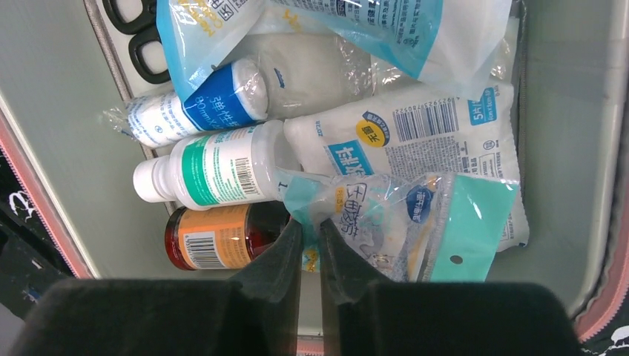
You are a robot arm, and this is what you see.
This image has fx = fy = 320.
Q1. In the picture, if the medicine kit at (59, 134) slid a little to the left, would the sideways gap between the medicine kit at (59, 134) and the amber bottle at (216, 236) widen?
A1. yes

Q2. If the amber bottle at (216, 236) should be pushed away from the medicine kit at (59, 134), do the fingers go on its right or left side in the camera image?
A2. left

